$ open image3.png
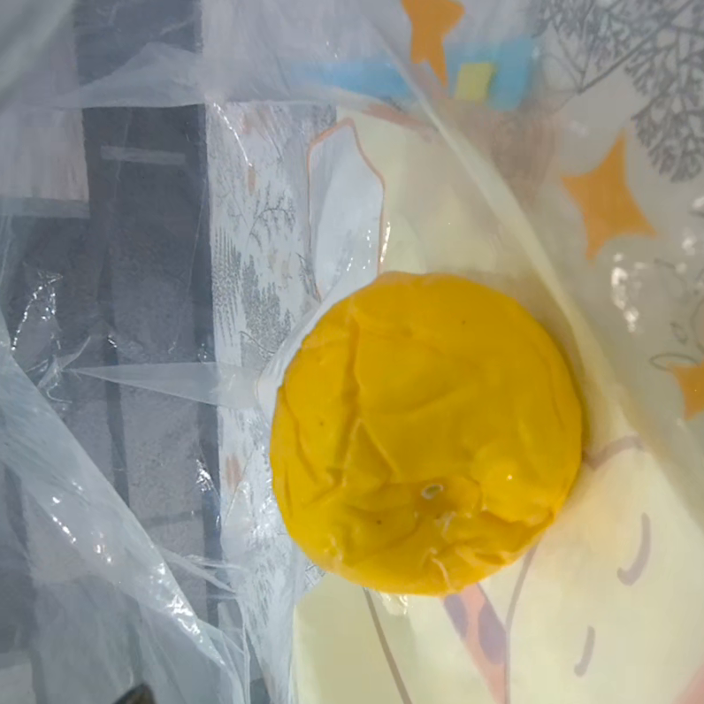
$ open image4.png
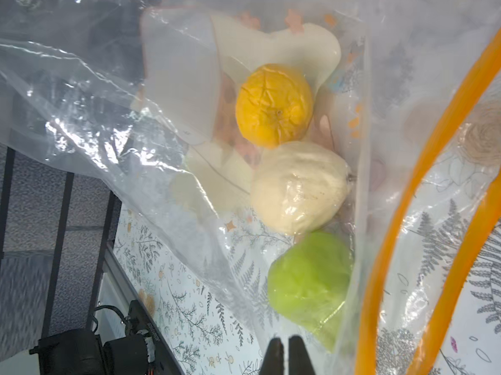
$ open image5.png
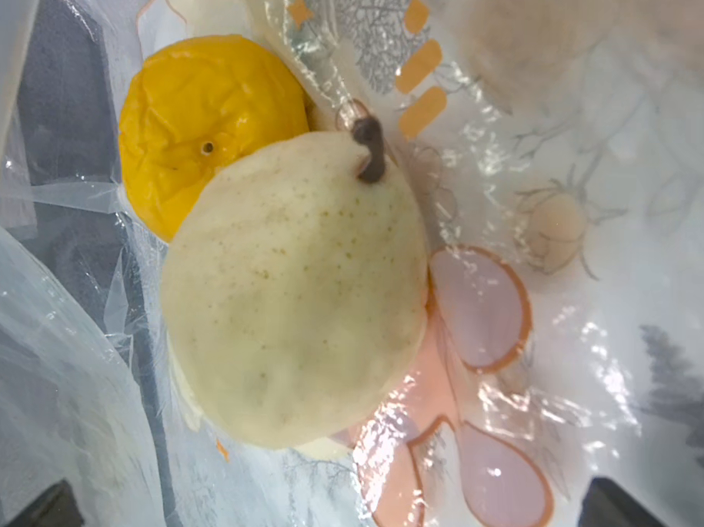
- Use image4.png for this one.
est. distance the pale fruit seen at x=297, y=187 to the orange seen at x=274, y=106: 6.3 centimeters
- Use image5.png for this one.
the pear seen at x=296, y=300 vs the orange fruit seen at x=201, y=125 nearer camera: the pear
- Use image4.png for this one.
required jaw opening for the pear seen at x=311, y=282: 5.8 centimeters
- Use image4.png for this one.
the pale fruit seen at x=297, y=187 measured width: 6.8 centimeters
